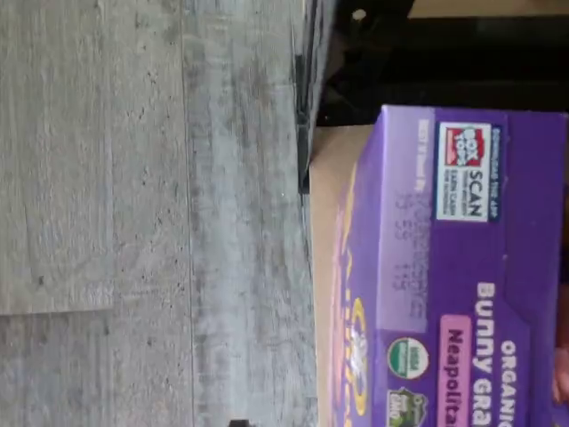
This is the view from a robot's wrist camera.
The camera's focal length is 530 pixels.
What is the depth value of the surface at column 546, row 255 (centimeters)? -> 13.2 cm
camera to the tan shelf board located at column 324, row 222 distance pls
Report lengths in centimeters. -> 33.4 cm
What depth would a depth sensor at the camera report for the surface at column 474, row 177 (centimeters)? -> 13.3 cm
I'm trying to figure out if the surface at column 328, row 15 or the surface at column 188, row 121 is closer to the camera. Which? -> the surface at column 328, row 15
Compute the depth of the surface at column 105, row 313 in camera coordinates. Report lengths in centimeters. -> 39.9 cm
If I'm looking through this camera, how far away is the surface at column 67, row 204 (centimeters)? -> 40.7 cm
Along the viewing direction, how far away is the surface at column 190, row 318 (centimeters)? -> 40.0 cm
